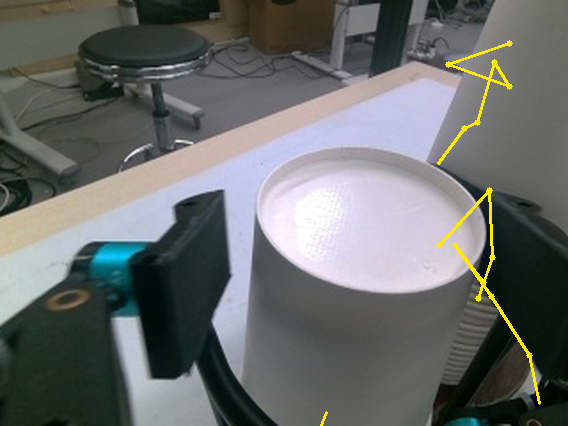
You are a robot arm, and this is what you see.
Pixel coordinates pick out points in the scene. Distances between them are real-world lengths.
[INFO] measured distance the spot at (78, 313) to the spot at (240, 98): 2.023 m
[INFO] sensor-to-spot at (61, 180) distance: 1.353 m
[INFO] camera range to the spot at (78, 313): 0.067 m
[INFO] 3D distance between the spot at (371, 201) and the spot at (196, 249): 0.049 m
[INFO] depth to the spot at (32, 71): 2.017 m
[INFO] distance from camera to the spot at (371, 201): 0.105 m
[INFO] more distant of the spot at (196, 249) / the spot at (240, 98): The spot at (240, 98)
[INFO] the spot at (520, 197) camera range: 0.125 m
